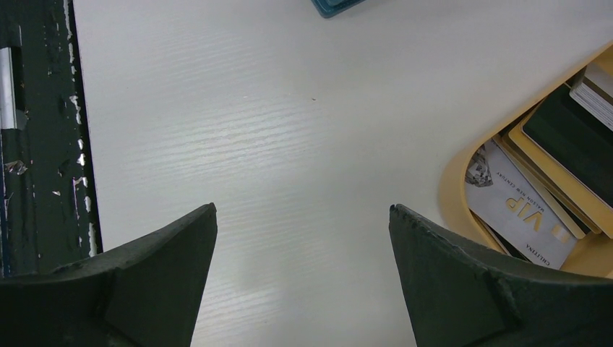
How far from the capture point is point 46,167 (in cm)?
22.9

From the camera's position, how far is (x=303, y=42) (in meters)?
0.24

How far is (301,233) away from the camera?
21.9 cm

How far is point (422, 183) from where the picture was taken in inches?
8.80

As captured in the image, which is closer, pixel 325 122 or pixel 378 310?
pixel 378 310

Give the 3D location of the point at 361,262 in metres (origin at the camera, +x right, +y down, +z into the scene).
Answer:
(0.039, 0.060, 0.215)

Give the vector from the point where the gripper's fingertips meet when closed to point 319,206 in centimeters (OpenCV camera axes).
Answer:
(1.2, 0.6, 7.2)

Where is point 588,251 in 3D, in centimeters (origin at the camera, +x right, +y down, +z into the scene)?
(18.1, 4.9, 19.8)

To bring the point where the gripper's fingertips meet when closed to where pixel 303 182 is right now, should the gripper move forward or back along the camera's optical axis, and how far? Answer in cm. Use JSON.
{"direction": "forward", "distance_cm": 7.6}

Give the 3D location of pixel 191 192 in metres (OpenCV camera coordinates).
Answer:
(-0.082, 0.013, 0.225)

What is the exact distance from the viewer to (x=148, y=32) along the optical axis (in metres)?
0.25

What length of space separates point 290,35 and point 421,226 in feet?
0.64

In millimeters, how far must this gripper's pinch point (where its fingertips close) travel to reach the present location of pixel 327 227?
75

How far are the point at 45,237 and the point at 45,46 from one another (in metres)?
0.15

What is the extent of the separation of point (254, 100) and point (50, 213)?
0.17 m

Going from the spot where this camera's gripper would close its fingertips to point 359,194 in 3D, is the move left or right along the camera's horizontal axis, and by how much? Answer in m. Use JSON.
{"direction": "right", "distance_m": 0.041}

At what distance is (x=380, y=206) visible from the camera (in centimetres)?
22.1

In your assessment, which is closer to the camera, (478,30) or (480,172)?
(480,172)

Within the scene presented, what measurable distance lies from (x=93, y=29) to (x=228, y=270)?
8.68 inches

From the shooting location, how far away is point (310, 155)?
0.23 meters

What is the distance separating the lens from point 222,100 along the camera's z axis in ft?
0.78

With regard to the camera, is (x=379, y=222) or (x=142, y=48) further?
(x=142, y=48)

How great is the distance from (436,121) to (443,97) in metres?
0.02

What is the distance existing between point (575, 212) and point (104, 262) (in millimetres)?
256

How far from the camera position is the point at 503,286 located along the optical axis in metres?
0.06
